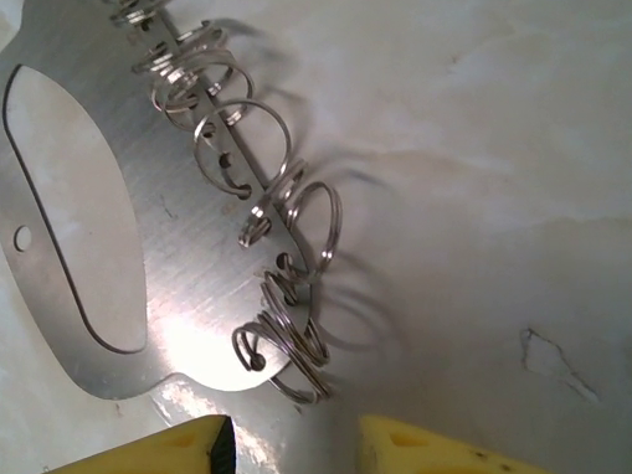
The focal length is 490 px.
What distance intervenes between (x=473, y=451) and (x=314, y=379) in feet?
0.138

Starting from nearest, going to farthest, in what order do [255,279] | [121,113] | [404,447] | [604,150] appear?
[404,447] → [604,150] → [255,279] → [121,113]

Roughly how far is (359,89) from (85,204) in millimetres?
84

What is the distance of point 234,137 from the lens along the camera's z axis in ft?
0.405

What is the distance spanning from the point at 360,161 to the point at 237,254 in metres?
0.037

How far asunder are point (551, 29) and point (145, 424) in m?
0.130

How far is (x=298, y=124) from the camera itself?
118mm

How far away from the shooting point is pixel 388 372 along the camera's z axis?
0.103m

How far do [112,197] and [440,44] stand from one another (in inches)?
3.69

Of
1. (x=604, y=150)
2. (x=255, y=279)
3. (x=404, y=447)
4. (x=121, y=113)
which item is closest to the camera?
(x=404, y=447)

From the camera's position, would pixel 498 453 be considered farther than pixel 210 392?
No

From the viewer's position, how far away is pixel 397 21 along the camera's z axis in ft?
0.372

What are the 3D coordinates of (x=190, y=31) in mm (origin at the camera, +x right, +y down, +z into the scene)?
(-34, -56, 133)

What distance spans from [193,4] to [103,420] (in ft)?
0.380

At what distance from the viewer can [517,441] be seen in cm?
9.3

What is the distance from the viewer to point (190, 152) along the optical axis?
0.128m

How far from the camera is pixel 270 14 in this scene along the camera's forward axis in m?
0.125

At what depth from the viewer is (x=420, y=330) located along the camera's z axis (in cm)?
10.2

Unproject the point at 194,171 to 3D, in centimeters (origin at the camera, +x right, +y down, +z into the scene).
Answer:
(-3.2, -1.7, 12.7)

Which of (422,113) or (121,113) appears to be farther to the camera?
(121,113)

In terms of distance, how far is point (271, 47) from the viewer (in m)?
0.124

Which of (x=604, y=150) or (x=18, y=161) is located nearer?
(x=604, y=150)

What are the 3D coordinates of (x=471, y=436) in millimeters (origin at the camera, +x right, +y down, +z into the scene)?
(31, 39, 96)
